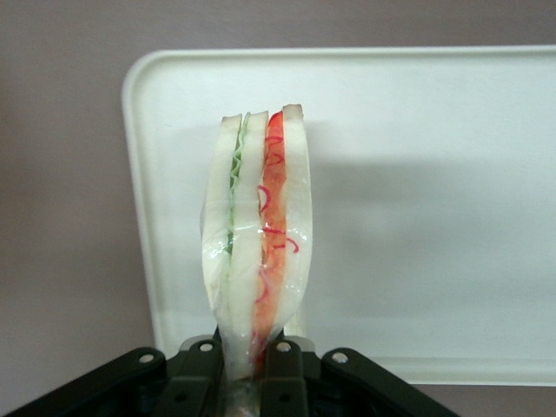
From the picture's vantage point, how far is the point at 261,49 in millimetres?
226

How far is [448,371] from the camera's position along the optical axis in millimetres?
297

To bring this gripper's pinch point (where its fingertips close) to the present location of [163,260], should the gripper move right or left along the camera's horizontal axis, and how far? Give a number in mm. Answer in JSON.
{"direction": "left", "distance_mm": 83}

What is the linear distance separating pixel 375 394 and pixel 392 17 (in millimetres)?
223

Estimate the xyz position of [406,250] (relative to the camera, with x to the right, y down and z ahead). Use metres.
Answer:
(0.099, 0.029, 0.264)

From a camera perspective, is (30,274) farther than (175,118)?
Yes

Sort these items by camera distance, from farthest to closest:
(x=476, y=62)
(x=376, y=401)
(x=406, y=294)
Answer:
(x=406, y=294) → (x=476, y=62) → (x=376, y=401)

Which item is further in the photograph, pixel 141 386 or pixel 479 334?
pixel 479 334

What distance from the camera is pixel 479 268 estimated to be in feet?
0.875

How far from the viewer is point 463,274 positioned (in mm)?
269

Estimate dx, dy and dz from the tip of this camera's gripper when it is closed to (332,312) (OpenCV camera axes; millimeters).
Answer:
(56, 31, 120)

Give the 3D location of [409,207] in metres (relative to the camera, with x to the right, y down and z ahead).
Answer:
(0.097, -0.004, 0.253)

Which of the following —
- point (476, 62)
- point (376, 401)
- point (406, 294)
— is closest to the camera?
point (376, 401)

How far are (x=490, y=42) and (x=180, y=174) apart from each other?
0.232 metres

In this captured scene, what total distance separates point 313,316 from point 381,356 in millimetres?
73

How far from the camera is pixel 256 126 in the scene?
0.603 feet

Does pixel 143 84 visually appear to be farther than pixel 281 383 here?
Yes

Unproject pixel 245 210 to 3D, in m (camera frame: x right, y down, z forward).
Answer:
(-0.016, -0.001, 0.151)

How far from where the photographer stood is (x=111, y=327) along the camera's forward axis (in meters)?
0.299

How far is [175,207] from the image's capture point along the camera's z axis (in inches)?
10.31

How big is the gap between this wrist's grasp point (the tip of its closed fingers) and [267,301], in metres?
0.040

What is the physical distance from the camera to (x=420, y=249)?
0.863ft

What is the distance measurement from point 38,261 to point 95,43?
0.182 meters

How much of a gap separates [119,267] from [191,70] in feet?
0.553

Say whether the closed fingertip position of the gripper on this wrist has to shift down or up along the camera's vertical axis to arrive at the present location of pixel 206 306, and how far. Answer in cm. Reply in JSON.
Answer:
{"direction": "down", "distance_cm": 2.7}

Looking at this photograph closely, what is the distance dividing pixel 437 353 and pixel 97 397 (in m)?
0.284

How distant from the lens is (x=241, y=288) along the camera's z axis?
13.1 cm
